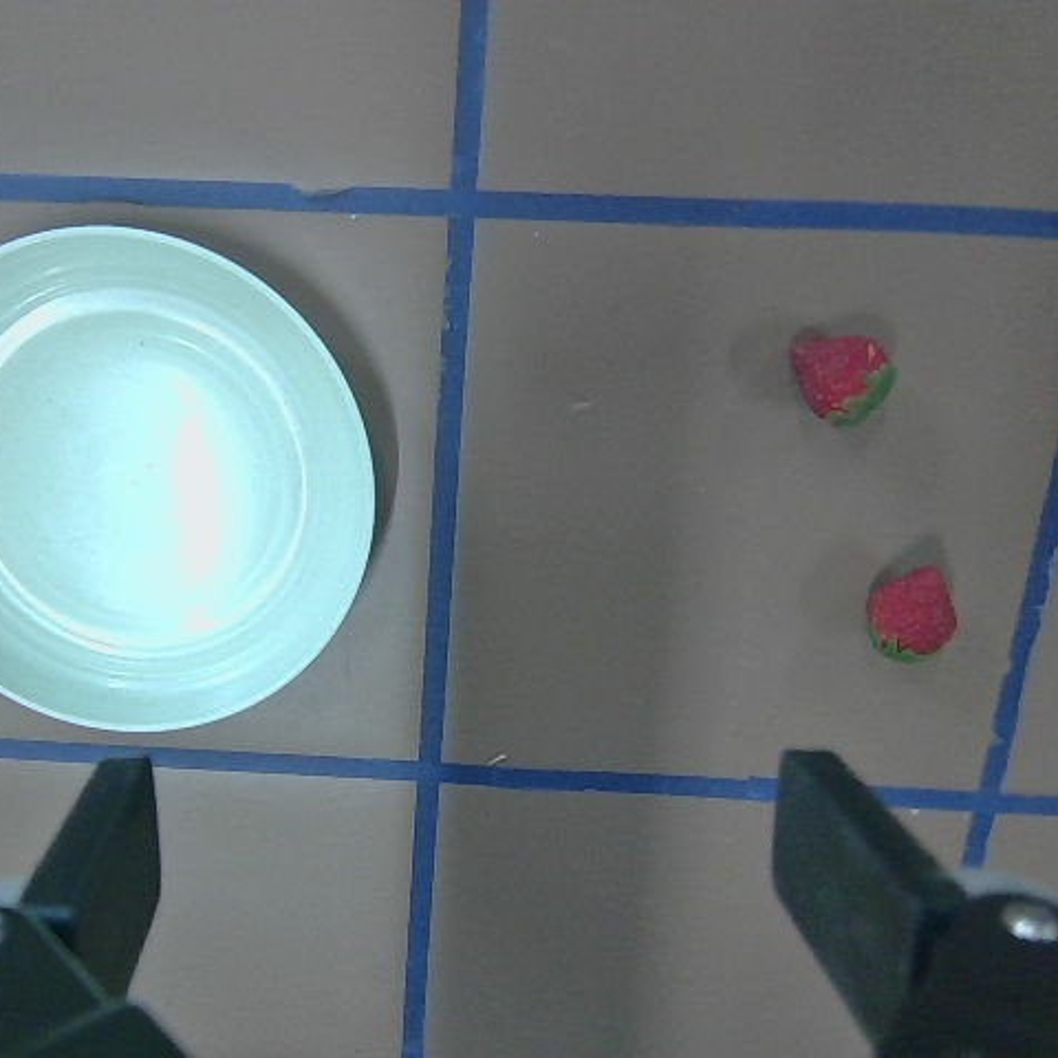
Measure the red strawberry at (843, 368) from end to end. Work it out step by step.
Actual size ≈ 3.2 cm
Opposite edges: (843, 336), (843, 424)
Apparent size = 424 − 336 = 88 px
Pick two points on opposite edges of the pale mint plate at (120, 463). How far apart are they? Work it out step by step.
Actual size ≈ 19.5 cm
Opposite edges: (11, 697), (229, 261)
Apparent size = √((229 − 11)² + (697 − 261)²) = 487 px
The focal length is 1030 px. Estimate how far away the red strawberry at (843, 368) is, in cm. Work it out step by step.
Depth = focal length × actual size ÷ apparent size = 1030 × 3.2 ÷ 88 = 37.5 cm
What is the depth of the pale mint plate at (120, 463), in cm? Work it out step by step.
Depth = focal length × actual size ÷ apparent size = 1030 × 19.5 ÷ 487 = 41.2 cm
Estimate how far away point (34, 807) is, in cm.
46.1
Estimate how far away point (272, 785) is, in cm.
45.2
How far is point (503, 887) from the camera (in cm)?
46.1
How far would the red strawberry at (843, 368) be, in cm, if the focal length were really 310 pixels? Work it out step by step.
Depth = focal length × actual size ÷ apparent size = 310 × 3.2 ÷ 88 = 11.3 cm
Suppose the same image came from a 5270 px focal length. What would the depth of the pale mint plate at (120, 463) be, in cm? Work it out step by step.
Depth = focal length × actual size ÷ apparent size = 5270 × 19.5 ÷ 487 = 211.0 cm
